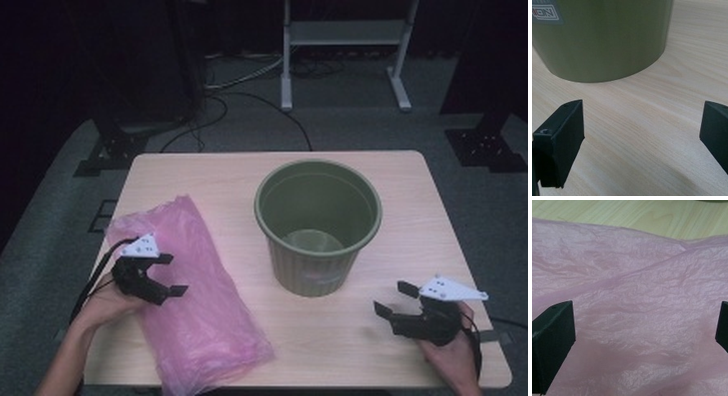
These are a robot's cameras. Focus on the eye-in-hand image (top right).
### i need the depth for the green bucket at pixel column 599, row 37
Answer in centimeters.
14.8 centimeters.

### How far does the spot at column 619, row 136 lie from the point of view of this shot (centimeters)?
14.2 centimeters.

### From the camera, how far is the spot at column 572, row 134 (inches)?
3.1 inches.

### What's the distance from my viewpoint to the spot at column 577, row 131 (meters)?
0.086 meters.

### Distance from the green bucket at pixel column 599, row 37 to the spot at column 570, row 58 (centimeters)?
3.8 centimeters.

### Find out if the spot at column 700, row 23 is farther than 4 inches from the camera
Yes.

